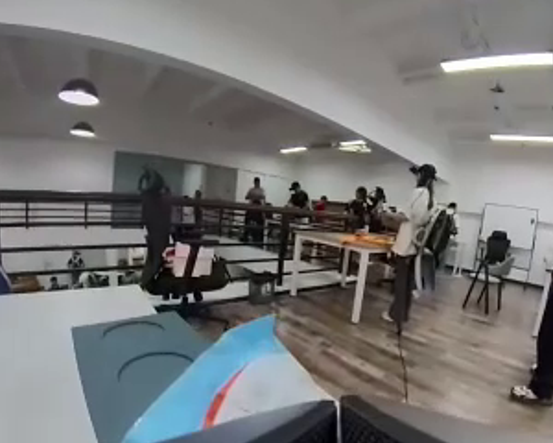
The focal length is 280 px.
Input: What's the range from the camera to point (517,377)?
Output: 1.32 m
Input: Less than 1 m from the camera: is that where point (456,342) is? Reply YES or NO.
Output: NO
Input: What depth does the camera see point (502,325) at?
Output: 2.26 m
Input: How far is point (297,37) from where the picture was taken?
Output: 2.80 m
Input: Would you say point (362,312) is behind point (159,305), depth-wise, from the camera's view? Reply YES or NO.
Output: YES
